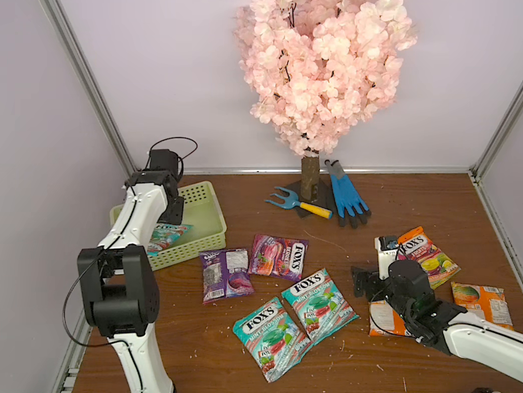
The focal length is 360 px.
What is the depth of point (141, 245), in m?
0.541
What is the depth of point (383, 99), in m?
0.799
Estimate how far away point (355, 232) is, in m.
1.079
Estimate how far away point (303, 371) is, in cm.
83.1
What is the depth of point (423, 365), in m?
0.835
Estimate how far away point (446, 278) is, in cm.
96.9
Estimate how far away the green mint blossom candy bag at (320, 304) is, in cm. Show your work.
Physical size ≈ 14.5 cm
Edges: (305, 278), (334, 329)
Apparent size = √((334 − 305)² + (329 − 278)²) = 59 px
Depth = focal length × physical size / apparent size = 360 × 14.5 / 59 = 88.5 cm
